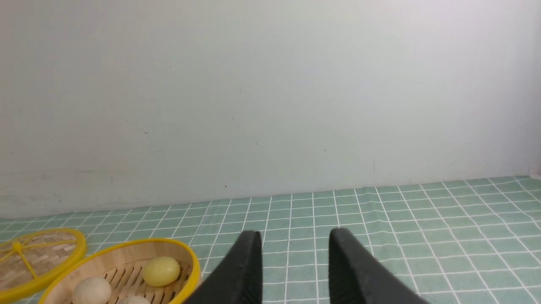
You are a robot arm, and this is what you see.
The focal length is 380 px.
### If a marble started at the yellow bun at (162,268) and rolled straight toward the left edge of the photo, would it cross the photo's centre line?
no

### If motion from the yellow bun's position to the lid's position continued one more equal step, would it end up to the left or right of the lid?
left

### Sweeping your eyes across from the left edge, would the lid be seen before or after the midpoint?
before

